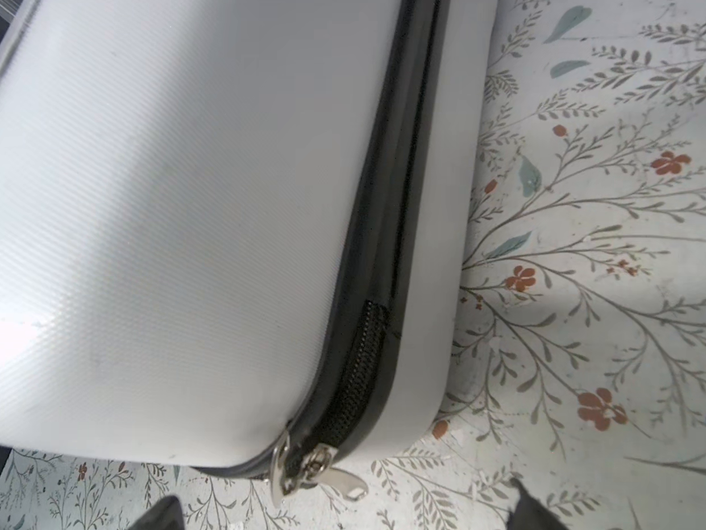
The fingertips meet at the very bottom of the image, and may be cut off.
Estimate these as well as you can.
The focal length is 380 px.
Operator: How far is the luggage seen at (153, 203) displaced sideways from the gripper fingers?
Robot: 43mm to the left
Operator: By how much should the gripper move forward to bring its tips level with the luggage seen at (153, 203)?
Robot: 26mm
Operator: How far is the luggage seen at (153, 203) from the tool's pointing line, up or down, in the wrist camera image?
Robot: 66mm up
